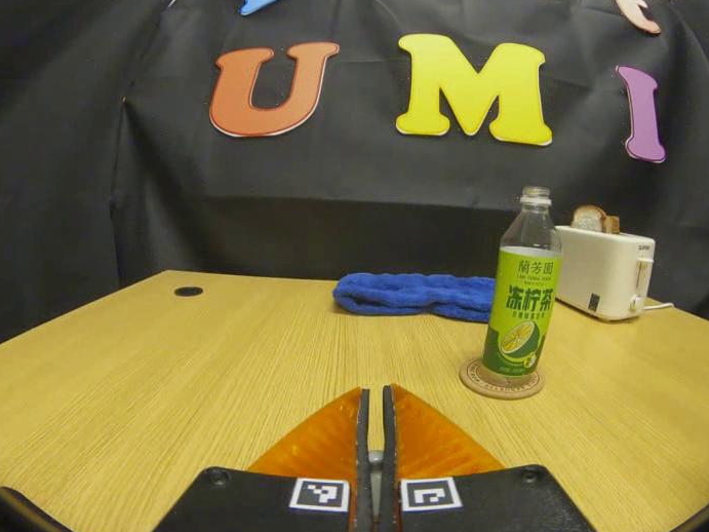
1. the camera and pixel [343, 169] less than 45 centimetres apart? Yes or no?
no
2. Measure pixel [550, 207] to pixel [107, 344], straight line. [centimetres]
about 78.5 centimetres
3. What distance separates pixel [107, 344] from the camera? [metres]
about 0.293 metres
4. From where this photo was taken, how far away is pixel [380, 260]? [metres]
about 0.642 metres
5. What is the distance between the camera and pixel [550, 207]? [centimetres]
about 57.8 centimetres
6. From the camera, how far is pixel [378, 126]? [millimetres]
about 611 millimetres
